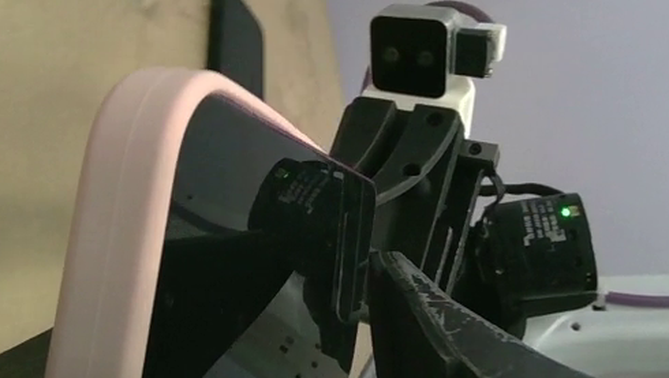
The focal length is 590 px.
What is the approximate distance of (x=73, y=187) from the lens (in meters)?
0.268

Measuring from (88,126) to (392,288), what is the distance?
0.222 metres

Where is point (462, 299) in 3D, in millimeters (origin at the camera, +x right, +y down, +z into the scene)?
(74, 64, 344)

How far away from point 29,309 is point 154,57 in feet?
0.581

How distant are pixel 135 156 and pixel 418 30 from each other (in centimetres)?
23.7

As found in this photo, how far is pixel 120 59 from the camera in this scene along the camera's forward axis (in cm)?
32.0

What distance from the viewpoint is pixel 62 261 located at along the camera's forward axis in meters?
0.255

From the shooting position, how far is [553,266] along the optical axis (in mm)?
316

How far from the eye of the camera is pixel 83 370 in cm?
6.5

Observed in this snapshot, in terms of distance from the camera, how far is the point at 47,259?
0.810ft

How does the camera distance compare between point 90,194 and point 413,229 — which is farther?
point 413,229

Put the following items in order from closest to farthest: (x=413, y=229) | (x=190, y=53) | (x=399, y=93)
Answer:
(x=413, y=229) < (x=399, y=93) < (x=190, y=53)

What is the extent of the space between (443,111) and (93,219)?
0.700ft

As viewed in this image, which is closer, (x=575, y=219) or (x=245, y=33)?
(x=575, y=219)

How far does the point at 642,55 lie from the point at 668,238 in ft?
0.753

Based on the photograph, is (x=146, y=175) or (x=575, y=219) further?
(x=575, y=219)

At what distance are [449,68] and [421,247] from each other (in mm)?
97

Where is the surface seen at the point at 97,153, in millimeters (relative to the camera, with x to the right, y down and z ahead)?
(-28, -4, 69)

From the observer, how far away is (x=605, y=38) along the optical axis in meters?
0.739

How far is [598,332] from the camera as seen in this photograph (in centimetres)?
36.2

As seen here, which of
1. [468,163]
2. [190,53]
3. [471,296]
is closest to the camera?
[468,163]

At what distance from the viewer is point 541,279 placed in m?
0.319

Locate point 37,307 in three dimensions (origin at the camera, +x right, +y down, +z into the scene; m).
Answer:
(-0.122, 0.049, 0.238)
